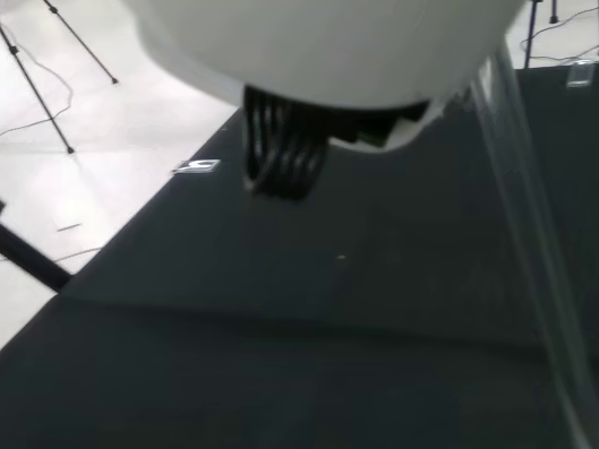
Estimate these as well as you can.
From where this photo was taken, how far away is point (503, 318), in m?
0.391 metres from the camera.
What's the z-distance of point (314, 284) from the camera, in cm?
46.6 centimetres or so.
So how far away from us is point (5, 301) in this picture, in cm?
Around 206.7 centimetres.
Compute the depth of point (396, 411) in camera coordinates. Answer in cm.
36.0 centimetres from the camera.
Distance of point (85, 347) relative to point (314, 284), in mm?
Roughly 164 millimetres.
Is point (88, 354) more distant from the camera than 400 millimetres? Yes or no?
Yes
